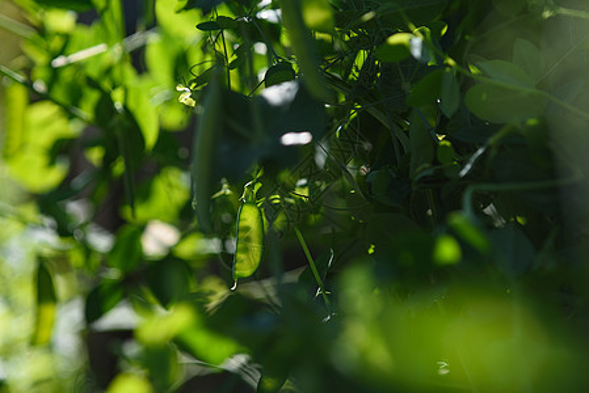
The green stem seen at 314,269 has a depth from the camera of 62.2 cm.
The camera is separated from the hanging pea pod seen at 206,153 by 47.6 cm.
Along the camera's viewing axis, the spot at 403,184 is 57.9 cm out.
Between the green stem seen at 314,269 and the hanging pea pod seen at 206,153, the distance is 17.2 cm.
